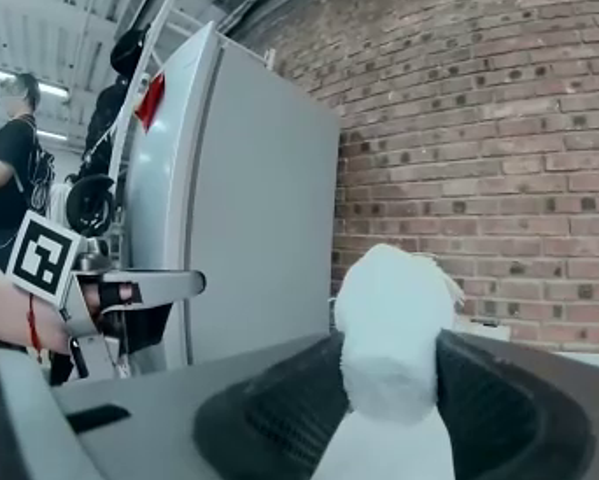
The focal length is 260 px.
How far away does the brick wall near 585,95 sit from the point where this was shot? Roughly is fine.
The depth is 14 inches.
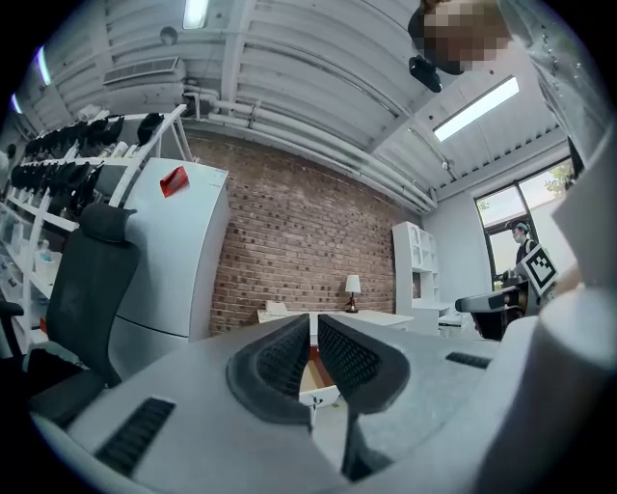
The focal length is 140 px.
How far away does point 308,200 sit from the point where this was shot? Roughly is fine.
The depth is 62 inches.
